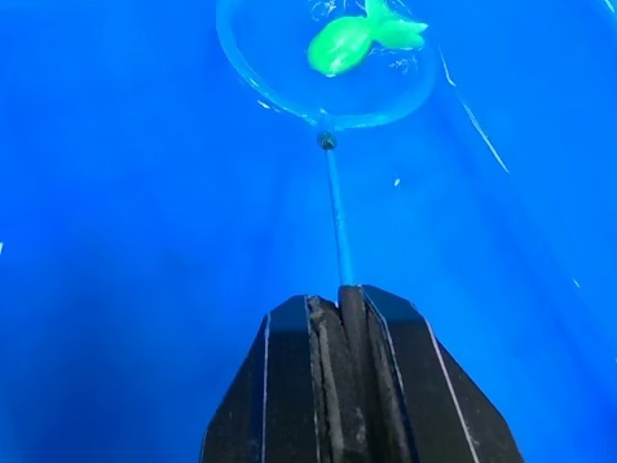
### Give me the depth of the green toy fish at (353, 39). (Unit: cm) No need to be exact.
About 17 centimetres.

### What is the distance between the camera and the point at (82, 127) in cm? No need to be exact.
About 15 centimetres.

### Depth reading at the point at (241, 427) in cm? No need to be exact.
About 6 centimetres.

### Quick one: depth of the point at (560, 263) in cm? No need to be exact.
About 17 centimetres.

### Quick check: how far is the point at (501, 312) from the point at (82, 127) in cm? No need to be exact.
About 14 centimetres.

### Estimate the distance from the camera to the point at (569, 318). (Unit: cm) No need to be exact.
About 16 centimetres.

### What depth would a depth sensor at the camera report for the point at (501, 312) in cm? No need to be exact.
About 16 centimetres.

### Need depth of the point at (501, 224) from the camera. (Unit: cm) No need to be exact.
About 17 centimetres.

